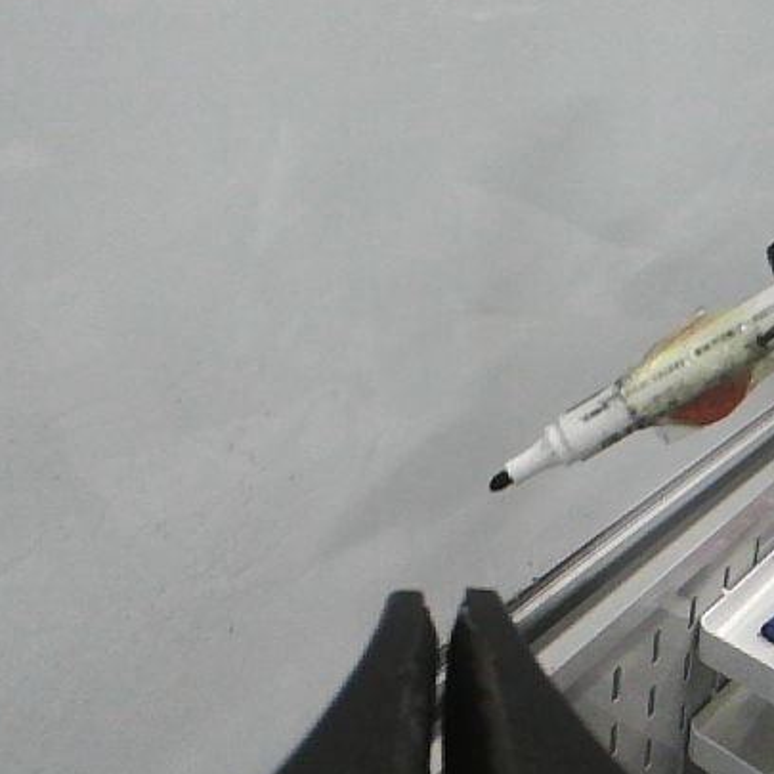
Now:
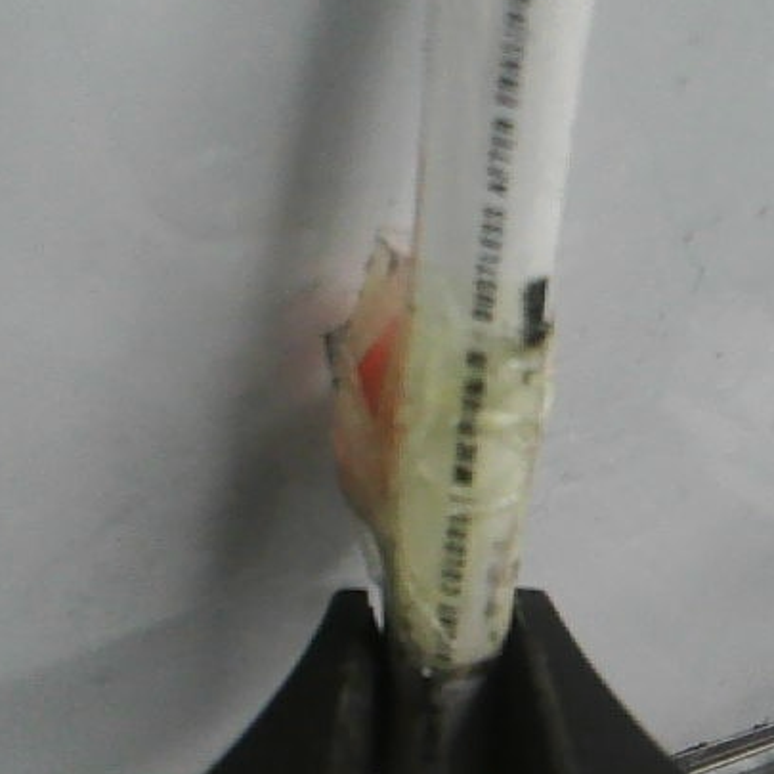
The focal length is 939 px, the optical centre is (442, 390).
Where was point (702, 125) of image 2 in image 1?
[193, 413]
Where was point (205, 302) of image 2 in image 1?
out of view
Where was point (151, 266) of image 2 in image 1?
out of view
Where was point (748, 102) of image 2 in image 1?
[213, 390]
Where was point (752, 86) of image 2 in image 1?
[210, 384]
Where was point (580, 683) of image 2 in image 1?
on the gripper
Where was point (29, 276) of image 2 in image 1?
out of view
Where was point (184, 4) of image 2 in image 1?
out of view
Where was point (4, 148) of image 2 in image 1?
out of view
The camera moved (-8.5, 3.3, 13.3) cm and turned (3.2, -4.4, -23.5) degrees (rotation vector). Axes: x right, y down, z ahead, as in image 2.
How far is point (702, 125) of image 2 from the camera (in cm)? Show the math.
Match in image 1: (193, 413)
Lens distortion: small
Corrected for the turn = (193, 413) rotated by (-3.2, 4.4, 23.5) degrees = (268, 378)
Parallax in x = 268 − 702 = -434 px
Pixels from centre = 268 − 442 = -174 px
Depth = (focal length × move right − pixels from centre × move ahead) / parallax = (939 × (-8.5) − (-174) × 13.3) / (-434) = (-7981.5 − (-2314.2)) / (-434) = -5667.3 / (-434) = 13.1 cm
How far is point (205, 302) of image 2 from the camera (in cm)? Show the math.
Match in image 1: out of view, so can't triangulate
Depth ≈ 10.4 cm
